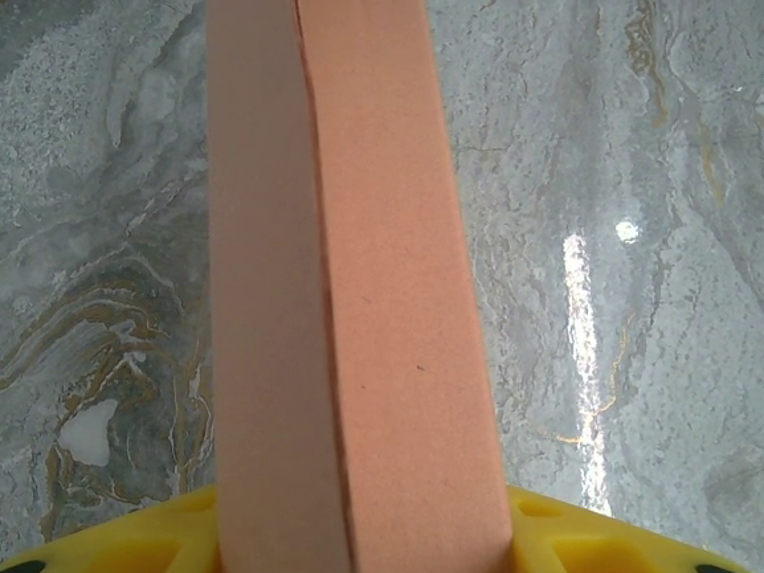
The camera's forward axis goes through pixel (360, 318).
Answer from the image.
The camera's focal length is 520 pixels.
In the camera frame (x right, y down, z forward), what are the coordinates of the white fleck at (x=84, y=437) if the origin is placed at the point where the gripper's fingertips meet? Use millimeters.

(-92, 4, 77)

